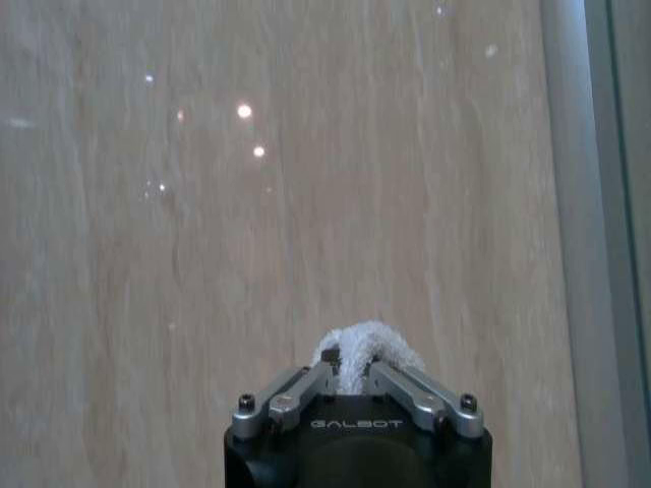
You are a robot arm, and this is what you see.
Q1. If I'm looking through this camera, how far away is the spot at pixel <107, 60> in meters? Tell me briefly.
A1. Estimated at 0.255m.

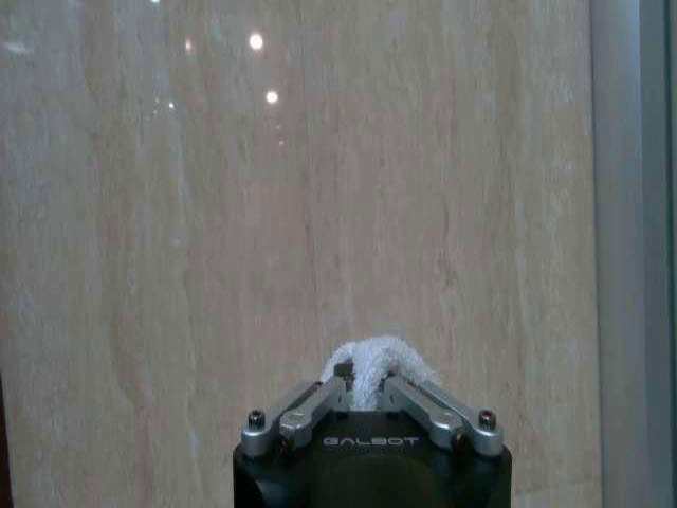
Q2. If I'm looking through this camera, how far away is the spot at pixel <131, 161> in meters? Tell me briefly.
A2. Estimated at 0.226m.

